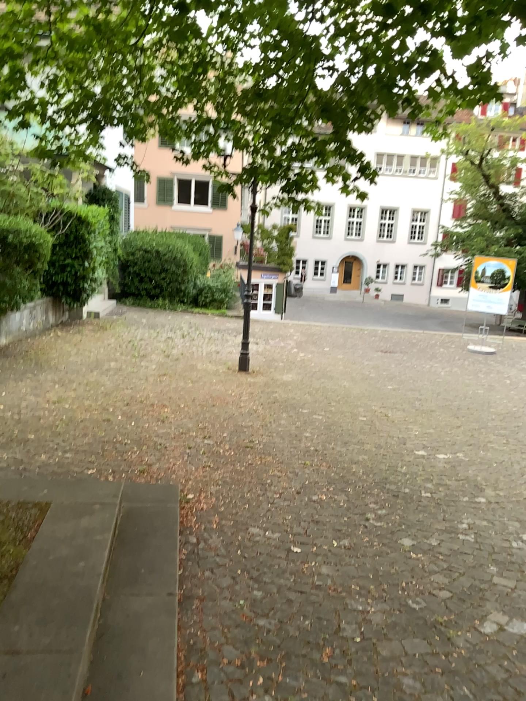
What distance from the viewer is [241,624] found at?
2.63 m

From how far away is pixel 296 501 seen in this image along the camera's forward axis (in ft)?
13.5

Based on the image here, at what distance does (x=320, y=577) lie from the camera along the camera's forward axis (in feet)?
10.1

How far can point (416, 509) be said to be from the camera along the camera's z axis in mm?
4090

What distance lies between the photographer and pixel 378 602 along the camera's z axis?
2875mm

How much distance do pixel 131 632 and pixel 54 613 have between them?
33 cm

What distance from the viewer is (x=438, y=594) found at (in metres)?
2.99

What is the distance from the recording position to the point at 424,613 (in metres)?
2.81

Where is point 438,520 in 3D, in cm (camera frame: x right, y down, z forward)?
(117, 116, 393)

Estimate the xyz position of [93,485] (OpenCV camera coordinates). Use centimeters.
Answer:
(-100, 79, 340)

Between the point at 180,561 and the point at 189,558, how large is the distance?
0.17 ft

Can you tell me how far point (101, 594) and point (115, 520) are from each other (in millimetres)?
620

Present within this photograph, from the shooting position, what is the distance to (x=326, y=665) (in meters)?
2.39

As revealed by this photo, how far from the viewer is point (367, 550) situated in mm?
3424

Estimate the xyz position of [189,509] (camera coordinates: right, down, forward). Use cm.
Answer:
(-49, 105, 381)
